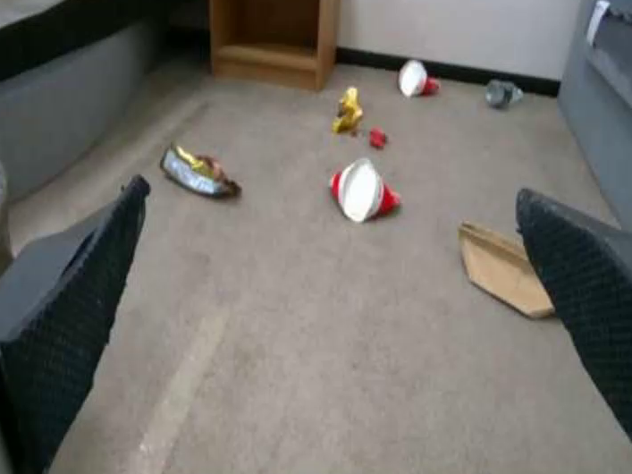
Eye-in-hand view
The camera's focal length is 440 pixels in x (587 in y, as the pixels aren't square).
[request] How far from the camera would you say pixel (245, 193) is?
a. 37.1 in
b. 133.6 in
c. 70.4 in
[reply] a.
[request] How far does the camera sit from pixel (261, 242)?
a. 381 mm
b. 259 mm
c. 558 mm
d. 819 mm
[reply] d.
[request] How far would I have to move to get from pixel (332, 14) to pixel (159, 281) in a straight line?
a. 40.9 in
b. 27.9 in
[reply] a.
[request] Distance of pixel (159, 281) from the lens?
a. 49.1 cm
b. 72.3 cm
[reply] b.
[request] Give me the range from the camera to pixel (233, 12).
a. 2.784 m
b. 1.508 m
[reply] b.
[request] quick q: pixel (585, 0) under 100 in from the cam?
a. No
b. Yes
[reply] b.
